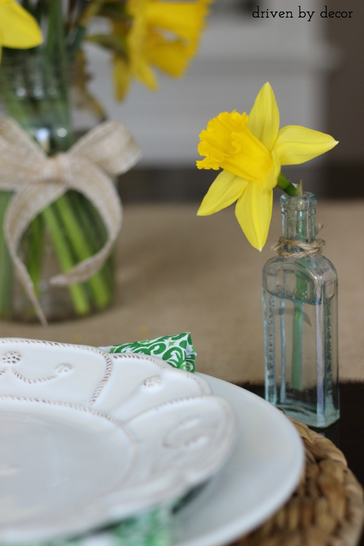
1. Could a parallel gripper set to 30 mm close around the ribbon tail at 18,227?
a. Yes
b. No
a.
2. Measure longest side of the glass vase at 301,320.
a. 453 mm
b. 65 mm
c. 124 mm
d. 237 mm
c.
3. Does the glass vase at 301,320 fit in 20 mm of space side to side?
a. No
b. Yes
a.
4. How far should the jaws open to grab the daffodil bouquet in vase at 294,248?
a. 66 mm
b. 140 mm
a.
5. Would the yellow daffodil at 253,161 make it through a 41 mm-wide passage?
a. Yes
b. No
b.
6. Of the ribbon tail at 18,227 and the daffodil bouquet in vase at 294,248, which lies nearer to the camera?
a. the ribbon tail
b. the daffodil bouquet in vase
b.
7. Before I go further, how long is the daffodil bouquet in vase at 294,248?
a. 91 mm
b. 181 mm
b.
